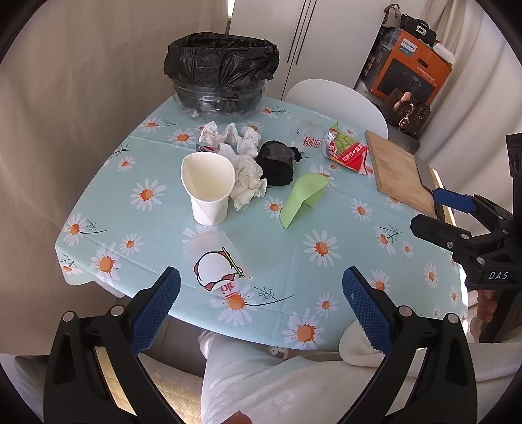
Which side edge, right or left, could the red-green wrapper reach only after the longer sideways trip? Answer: left
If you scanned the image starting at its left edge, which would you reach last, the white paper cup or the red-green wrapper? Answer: the red-green wrapper
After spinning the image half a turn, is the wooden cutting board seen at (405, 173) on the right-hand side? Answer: no
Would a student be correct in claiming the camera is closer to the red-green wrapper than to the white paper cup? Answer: no
